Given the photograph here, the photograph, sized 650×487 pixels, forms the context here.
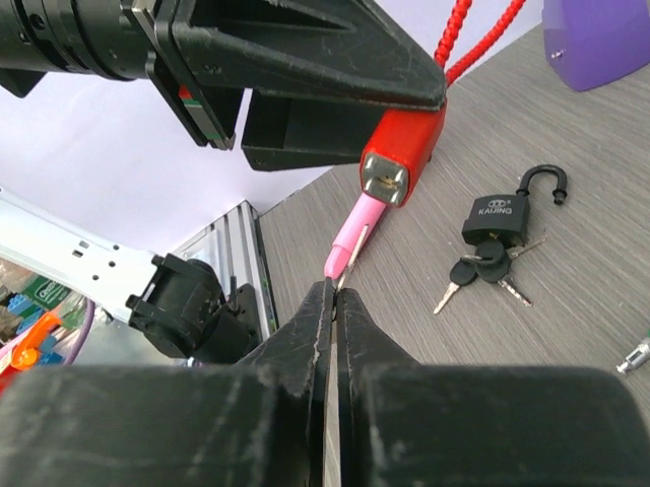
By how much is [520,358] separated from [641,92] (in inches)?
12.43

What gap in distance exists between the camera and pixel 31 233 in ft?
1.30

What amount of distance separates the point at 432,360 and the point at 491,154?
25.9 centimetres

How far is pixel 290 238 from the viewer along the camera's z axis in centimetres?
62.2

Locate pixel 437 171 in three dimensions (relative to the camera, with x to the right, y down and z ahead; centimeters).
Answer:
(13.9, -8.8, 53.7)

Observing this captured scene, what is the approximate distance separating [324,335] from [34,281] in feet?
2.60

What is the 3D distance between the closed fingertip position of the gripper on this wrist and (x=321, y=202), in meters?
0.49

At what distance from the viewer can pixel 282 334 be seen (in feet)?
0.32

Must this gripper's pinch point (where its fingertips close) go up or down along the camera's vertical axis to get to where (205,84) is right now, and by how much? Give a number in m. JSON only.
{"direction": "up", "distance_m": 0.070}

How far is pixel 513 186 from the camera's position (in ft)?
1.49

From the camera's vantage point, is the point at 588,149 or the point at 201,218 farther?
the point at 201,218

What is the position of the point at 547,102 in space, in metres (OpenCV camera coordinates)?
(0.262, -0.165, 0.503)

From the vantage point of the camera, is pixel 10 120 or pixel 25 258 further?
pixel 10 120

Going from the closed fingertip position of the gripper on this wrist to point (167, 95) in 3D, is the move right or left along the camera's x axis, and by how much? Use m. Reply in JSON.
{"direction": "left", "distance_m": 0.059}

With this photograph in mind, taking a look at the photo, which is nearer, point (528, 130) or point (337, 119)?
point (337, 119)

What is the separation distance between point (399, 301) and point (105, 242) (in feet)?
0.95

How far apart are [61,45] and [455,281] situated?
35.0cm

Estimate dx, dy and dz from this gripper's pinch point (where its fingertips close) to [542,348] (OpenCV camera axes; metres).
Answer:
(0.167, 0.065, 0.186)

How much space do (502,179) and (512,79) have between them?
0.18 meters

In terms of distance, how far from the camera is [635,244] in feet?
1.13

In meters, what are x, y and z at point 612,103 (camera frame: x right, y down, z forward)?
(0.304, -0.147, 0.447)

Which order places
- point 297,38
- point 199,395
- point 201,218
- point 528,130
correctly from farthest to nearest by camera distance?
point 201,218 > point 528,130 > point 297,38 > point 199,395

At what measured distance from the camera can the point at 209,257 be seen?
0.71 metres

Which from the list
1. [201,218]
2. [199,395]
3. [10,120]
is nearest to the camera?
[199,395]

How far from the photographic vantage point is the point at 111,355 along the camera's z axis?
27.47 inches

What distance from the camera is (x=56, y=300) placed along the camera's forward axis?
76.1 centimetres

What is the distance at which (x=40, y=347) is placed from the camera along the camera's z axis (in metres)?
0.80
